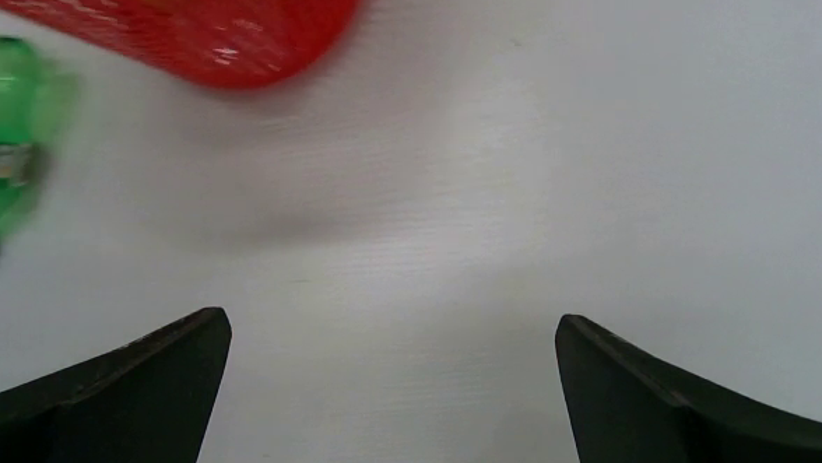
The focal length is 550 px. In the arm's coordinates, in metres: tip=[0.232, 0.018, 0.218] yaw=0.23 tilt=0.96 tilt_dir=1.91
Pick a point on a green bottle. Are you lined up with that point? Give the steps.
Green bottle: at (20, 98)
Spot straight below the gripper: (452, 310)
Offset right in the image: about -0.295 m
Offset up in the image: about 0.143 m
Image right, in the arm's axes = (cos(yaw), sin(yaw)) = (cos(0.23), sin(0.23)) = (0.974, 0.228)
Image up, in the arm's axes = (-sin(yaw), cos(yaw)) = (-0.228, 0.974)
Move = offset right * image right + offset up * image up = -0.295 * (0.974, 0.228) + 0.143 * (-0.228, 0.974) = (-0.320, 0.072) m
Target = tip + move = (0.232, 0.018) + (-0.320, 0.072) = (-0.088, 0.090) m
Length of the move = sqrt((-0.320)^2 + 0.072^2) = 0.328 m
Lined up (within 0.02 m)? 0.328 >= 0.02, so no
